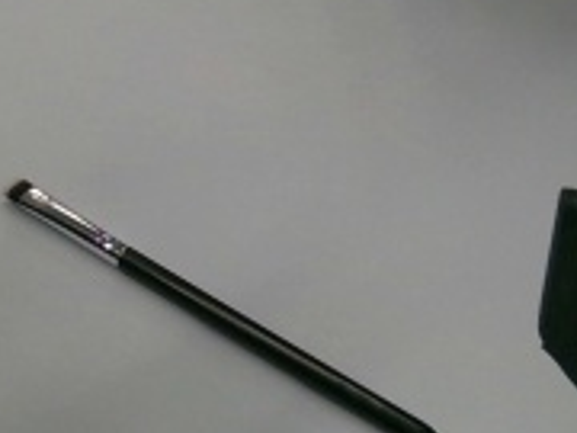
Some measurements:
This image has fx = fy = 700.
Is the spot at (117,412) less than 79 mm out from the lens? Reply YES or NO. NO
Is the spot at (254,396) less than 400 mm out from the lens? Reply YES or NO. YES
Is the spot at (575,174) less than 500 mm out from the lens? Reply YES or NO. YES
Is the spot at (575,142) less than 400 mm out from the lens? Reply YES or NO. YES
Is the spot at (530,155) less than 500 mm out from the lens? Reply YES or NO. YES
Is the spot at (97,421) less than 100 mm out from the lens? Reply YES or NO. NO
